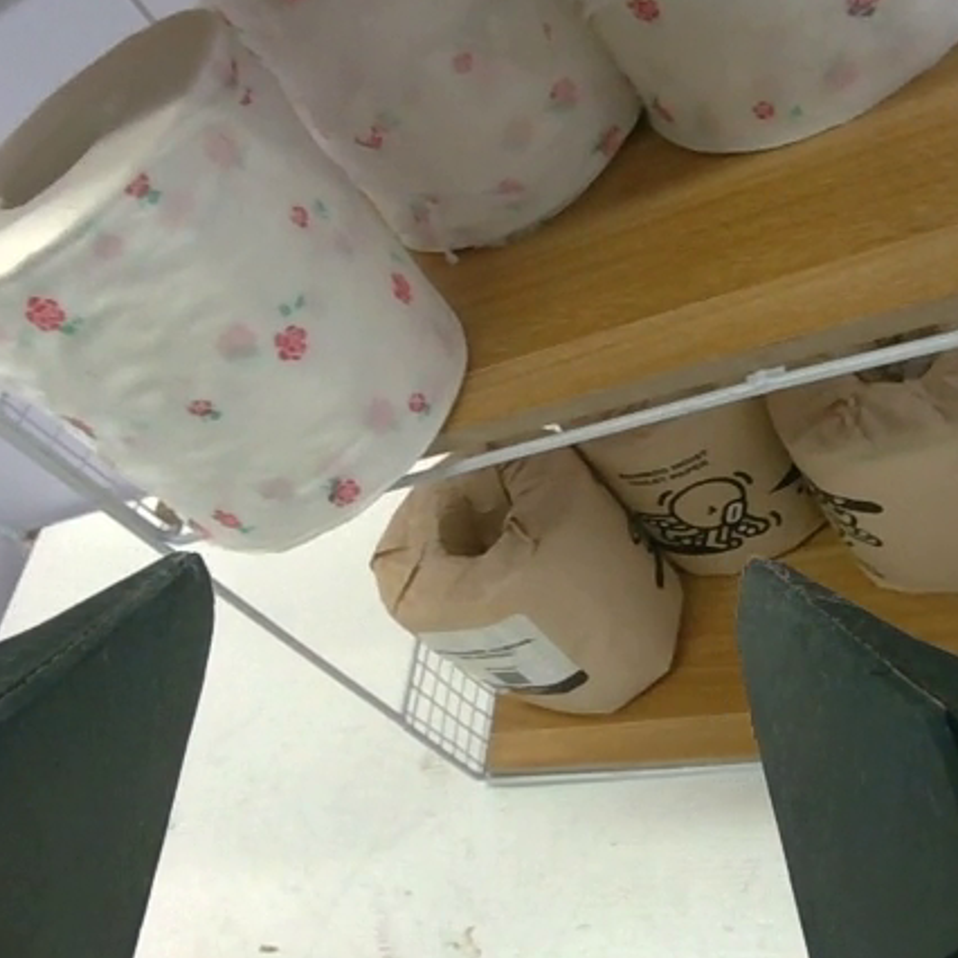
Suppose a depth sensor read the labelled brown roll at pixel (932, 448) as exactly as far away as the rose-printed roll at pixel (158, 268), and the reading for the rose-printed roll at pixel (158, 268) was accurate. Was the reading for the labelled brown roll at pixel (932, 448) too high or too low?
Too low.
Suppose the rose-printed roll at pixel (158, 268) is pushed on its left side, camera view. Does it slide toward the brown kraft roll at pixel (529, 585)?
Yes.
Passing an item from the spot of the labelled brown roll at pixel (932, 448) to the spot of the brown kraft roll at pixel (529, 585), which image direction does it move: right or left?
Left.
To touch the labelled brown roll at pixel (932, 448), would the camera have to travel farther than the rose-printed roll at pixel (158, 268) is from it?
Yes.
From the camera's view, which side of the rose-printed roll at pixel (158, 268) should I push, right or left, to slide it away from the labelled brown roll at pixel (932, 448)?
Right.
